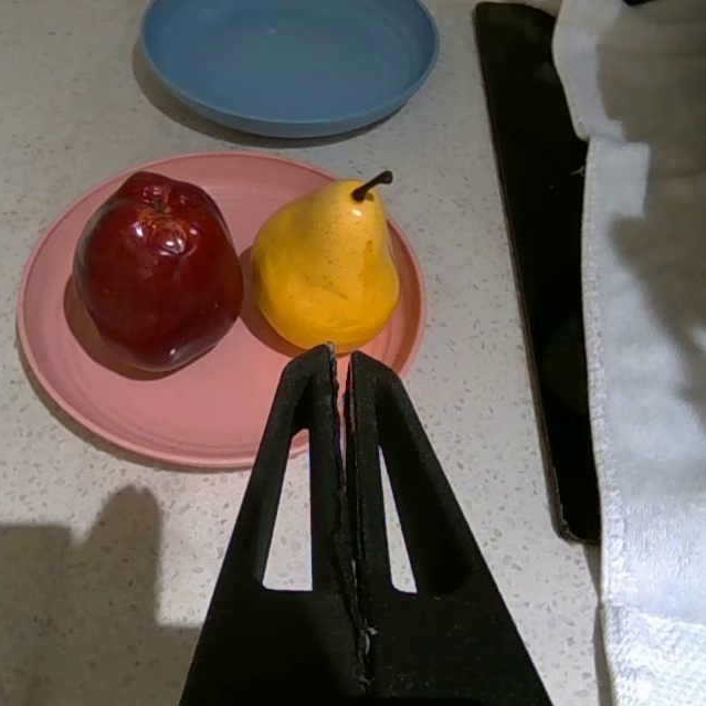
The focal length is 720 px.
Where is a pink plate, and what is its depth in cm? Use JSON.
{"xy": [188, 415], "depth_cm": 33.7}
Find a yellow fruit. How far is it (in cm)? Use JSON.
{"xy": [320, 255], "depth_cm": 30.7}
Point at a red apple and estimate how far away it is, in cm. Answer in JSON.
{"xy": [158, 283], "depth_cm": 29.0}
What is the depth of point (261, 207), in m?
0.410
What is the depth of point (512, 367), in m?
0.369
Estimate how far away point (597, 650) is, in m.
0.294
